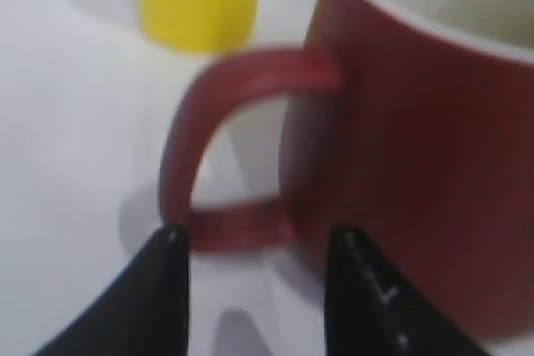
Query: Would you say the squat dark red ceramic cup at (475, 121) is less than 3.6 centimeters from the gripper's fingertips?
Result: nope
